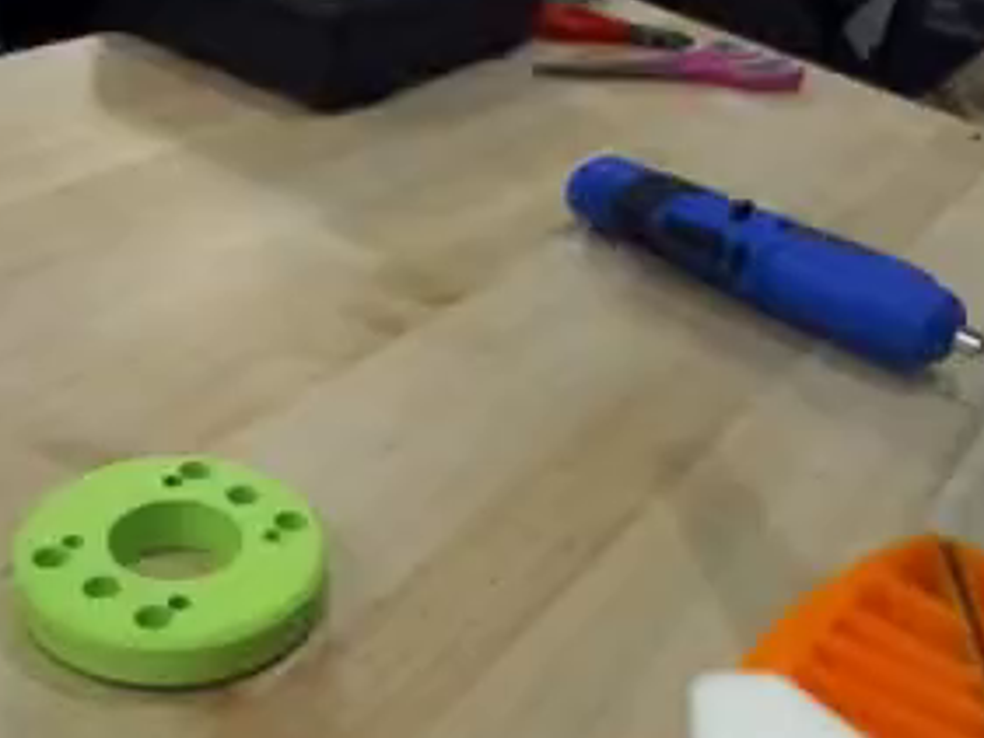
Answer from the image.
how wide the blue screwdriver is? Tell me briefly. roughly 46 mm
What is the length of the blue screwdriver at its widest or tallest, whichever is longer? Tell me briefly. Approximately 218 mm.
Could you estimate how far the blue screwdriver is from the camera? Tell me briefly. 594 mm or so.
